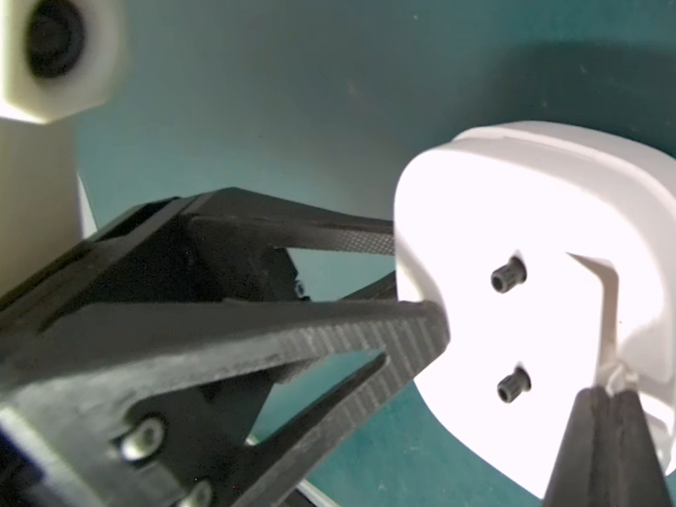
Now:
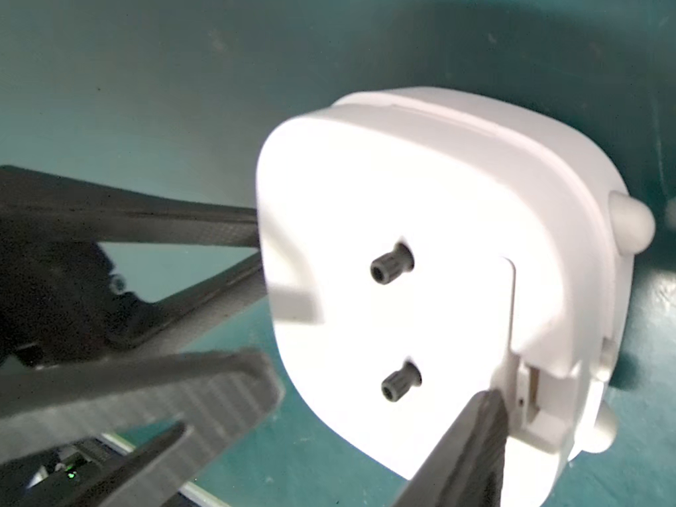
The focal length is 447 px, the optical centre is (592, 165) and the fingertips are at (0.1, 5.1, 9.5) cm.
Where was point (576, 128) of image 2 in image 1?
[666, 153]
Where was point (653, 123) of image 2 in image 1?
out of view
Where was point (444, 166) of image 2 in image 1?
[553, 179]
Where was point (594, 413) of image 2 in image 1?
out of view
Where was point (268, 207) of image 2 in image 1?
[401, 233]
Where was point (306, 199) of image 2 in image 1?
[436, 221]
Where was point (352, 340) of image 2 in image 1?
[474, 344]
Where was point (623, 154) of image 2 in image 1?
out of view
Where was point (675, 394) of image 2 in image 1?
out of view
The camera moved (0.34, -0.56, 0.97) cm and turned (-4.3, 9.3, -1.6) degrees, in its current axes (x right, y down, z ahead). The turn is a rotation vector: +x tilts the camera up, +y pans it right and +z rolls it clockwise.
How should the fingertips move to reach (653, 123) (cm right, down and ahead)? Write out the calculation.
In image 1: out of view, so can't triangulate
Depth ≈ 11.2 cm
Right of the camera = (x - centre x) × depth / focal length = (653 - 592) × 11.2 / 447 = 1.5 cm
Down from the camera = (y - centre y) × depth / focal length = (123 - 165) × 11.2 / 447 = -1.1 cm
From the fingertips = (right, down, depth) - fingertips = (1.5, -1.1, 11.2) - (0.1, 5.1, 9.5) = (1.4, -6.2, 1.7) cm
Between the fingers? no
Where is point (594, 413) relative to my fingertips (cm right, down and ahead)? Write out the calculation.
In image 1: out of view, so can't triangulate
Depth ≈ 10.7 cm
Right of the camera ≈ 0.0 cm
Down from the camera ≈ 5.6 cm
From the fingertips = (right, down, depth) - fingertips = (0.0, 5.6, 10.7) - (0.1, 5.1, 9.5) = (-0.1, 0.5, 1.2) cm
Between the fingers? maybe
